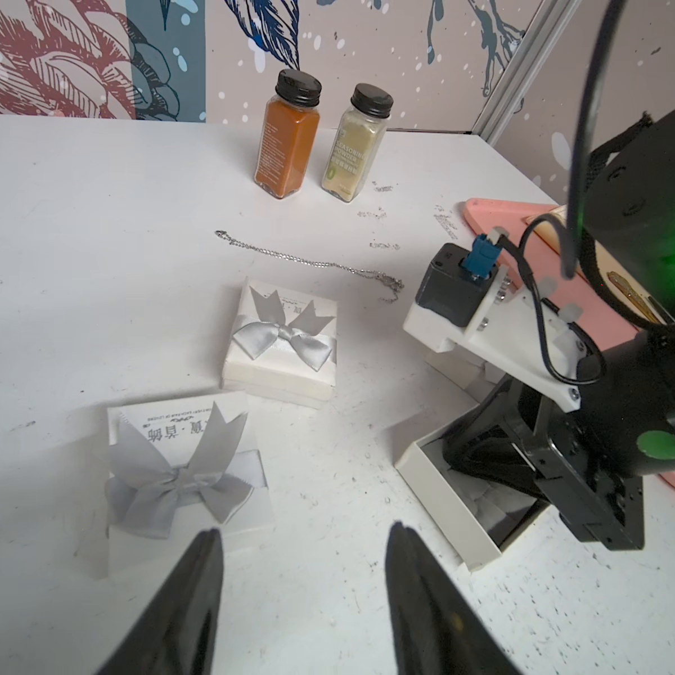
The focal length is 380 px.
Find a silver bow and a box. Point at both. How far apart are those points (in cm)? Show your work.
Silver bow: at (146, 488), depth ~ 17.6 cm
Box: at (274, 373), depth ~ 24.3 cm
Difference across the image ~ 6.9 cm
Depth difference = 24.3 - 17.6 = 6.7 cm
Distance = sqrt(difference across the image**2 + depth difference**2) = sqrt(6.9**2 + 6.7**2) = 9.6 cm
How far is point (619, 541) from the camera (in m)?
0.171
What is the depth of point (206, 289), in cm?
31.4
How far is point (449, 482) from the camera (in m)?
0.259
